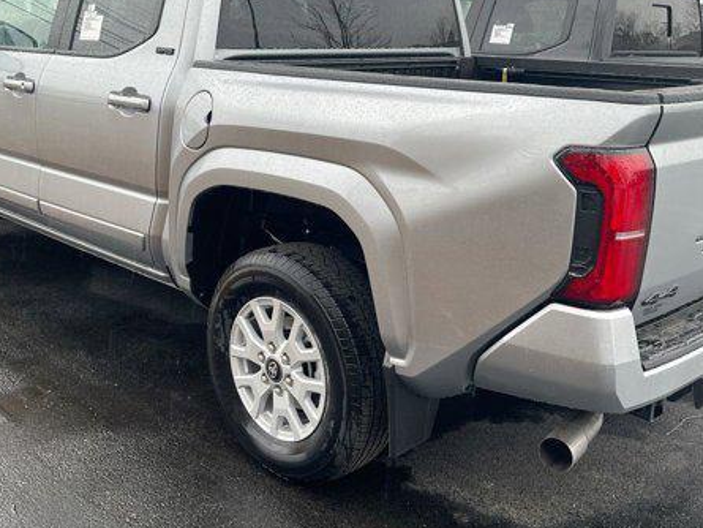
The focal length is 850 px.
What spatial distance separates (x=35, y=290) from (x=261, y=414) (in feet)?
8.08

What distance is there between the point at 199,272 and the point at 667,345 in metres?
1.86

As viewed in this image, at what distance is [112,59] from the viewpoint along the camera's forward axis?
146 inches

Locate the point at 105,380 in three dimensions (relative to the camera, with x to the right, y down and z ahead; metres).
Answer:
(-1.13, 0.53, 3.96)

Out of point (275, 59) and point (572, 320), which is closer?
point (572, 320)

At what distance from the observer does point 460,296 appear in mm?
2477

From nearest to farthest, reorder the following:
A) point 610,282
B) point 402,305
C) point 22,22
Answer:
point 610,282 → point 402,305 → point 22,22

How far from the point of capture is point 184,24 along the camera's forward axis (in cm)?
341

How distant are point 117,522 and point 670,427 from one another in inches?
90.0

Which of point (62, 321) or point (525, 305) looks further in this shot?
point (62, 321)

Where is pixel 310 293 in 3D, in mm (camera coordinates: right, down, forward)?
(-137, 97, 2849)

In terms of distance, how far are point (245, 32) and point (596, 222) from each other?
187 centimetres

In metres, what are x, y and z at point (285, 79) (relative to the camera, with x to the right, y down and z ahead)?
(-0.23, -0.64, 2.93)

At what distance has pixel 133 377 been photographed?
401cm

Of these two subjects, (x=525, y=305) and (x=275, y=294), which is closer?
(x=525, y=305)

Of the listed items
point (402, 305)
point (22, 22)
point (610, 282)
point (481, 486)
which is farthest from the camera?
point (22, 22)

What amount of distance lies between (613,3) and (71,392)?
4424 mm

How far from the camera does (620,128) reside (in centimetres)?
214

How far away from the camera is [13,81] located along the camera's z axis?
4212 mm

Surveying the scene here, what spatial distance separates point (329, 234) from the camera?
3.21 metres

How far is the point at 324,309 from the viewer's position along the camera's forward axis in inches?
111

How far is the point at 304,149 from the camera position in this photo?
2.84 meters

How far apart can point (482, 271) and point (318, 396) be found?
92cm
